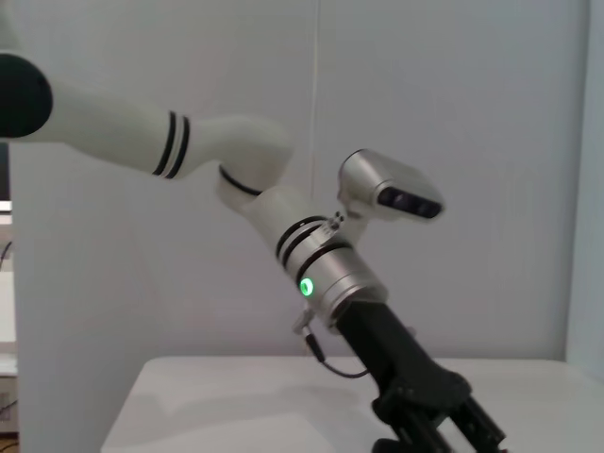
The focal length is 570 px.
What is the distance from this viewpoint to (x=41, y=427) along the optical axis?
0.706 meters

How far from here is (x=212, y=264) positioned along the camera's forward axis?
710 mm

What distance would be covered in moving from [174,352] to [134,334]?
53mm

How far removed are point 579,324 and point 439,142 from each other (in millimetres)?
310

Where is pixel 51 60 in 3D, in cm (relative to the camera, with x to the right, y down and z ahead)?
(-29.5, -19.2, 66.3)

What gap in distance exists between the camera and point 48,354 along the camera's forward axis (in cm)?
69.7

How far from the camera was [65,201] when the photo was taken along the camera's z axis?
0.678 meters

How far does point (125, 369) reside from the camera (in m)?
0.710

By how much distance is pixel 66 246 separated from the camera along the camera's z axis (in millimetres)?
686

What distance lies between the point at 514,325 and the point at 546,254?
0.344 ft

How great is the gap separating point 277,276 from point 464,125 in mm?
308

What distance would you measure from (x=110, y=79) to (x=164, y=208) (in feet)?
0.527

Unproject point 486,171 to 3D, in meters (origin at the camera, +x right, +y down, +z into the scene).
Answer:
(0.232, -0.074, 0.748)

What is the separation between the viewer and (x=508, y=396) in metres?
0.663

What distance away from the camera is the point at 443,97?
72.8 cm

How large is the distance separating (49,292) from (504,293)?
0.580 m

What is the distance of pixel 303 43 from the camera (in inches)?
27.41

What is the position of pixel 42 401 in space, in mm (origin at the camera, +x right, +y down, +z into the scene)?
(-323, 211, 703)
